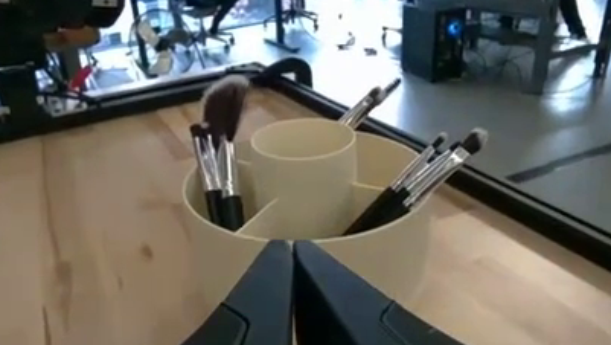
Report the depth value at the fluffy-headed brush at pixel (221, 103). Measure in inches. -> approx. 12.8 inches
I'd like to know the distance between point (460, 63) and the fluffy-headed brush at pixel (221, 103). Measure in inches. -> approx. 137.6 inches
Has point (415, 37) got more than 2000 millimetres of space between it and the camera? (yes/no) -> yes
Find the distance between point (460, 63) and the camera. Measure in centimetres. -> approx. 356.2 centimetres
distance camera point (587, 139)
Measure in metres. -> approx. 2.588 metres
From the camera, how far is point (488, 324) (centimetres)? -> approx. 31.7 centimetres
